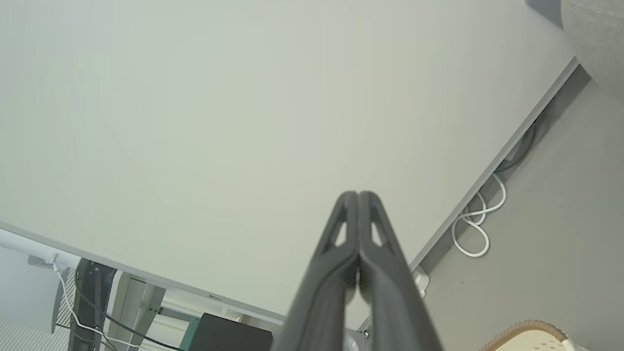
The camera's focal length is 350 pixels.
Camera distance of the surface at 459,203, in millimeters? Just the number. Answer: 763
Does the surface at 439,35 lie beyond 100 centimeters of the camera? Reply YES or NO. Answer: NO
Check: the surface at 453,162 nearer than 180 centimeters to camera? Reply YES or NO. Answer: YES
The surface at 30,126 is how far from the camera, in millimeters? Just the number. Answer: 745
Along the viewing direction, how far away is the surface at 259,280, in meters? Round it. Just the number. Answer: 0.92
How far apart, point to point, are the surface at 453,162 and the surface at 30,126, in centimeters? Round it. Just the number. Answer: 87
